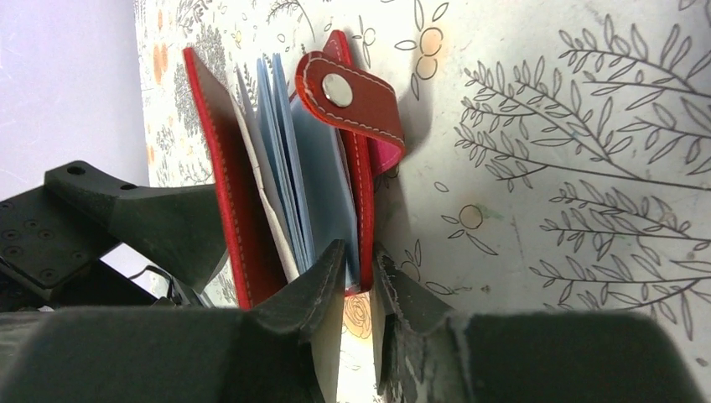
Quick check: fingertips to the card holder at pixel (297, 170), along the approach axis, how far? Tell me briefly. The card holder at pixel (297, 170): 0.9 cm.
gripper to the card holder at pixel (297, 170): go left or go right? Tell me briefly. My answer: left.
